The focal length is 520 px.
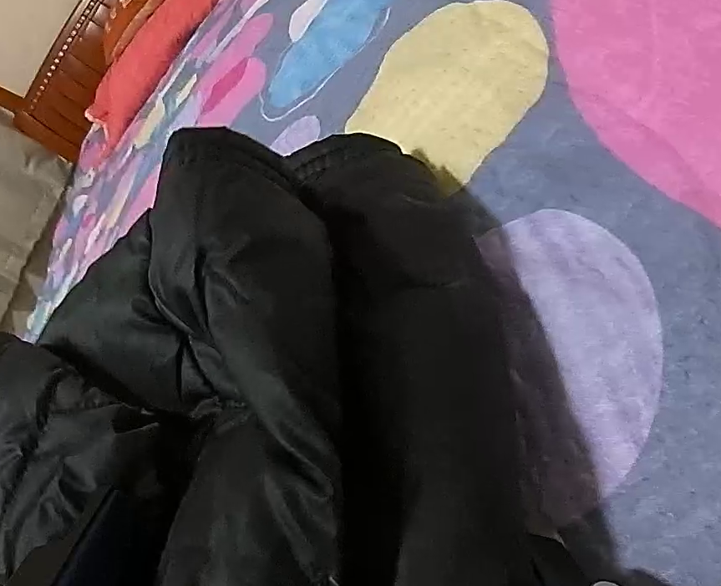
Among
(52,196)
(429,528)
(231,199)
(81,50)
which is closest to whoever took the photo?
(429,528)

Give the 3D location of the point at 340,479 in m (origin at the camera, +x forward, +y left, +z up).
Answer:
(0.086, 0.003, -0.033)

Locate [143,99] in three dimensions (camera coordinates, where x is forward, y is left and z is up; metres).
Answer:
(1.202, 0.552, 0.528)

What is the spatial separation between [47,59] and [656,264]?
2.003 metres

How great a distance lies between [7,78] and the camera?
1.484 meters

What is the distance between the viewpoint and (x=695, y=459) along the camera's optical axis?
0.074 meters

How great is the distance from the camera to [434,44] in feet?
0.660

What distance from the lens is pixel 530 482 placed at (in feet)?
0.323

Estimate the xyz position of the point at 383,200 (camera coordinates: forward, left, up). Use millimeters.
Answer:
(130, -6, 24)

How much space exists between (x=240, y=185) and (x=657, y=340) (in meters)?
0.097

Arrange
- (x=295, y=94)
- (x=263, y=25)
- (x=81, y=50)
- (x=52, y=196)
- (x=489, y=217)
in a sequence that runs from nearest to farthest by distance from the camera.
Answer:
(x=489, y=217)
(x=295, y=94)
(x=263, y=25)
(x=81, y=50)
(x=52, y=196)

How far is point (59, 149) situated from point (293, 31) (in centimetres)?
170.9

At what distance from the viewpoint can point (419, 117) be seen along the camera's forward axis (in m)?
0.188

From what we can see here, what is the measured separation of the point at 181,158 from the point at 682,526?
13.6cm

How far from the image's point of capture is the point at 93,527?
0.271ft

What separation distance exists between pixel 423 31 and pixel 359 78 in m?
0.044

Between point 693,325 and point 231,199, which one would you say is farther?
point 231,199

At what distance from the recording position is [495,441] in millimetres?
91

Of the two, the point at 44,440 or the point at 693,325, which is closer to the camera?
the point at 693,325

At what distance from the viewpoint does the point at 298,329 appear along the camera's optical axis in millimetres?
98

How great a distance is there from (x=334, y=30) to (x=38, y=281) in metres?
2.278

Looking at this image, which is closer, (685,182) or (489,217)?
(685,182)

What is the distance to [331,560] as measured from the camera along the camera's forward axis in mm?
78
